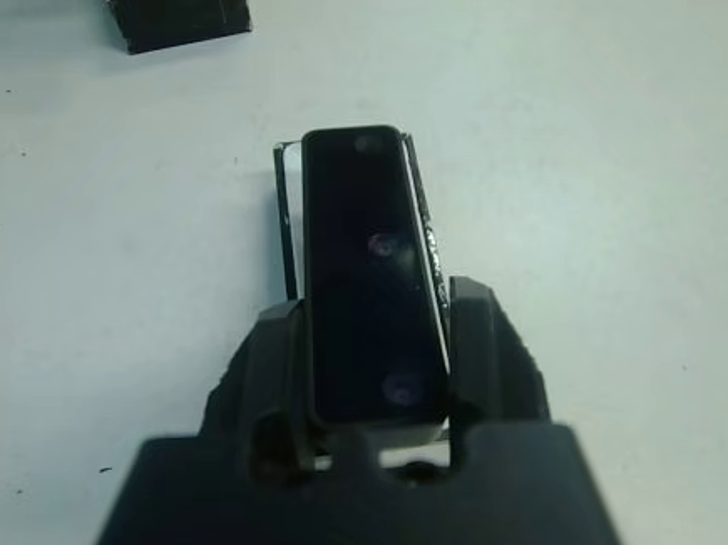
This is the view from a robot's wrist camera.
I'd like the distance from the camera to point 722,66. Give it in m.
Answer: 0.240
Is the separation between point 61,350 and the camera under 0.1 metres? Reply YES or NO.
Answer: NO
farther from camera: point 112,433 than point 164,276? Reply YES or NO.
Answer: NO
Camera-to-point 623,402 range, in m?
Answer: 0.167
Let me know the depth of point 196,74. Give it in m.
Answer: 0.223
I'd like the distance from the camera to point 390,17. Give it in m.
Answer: 0.244
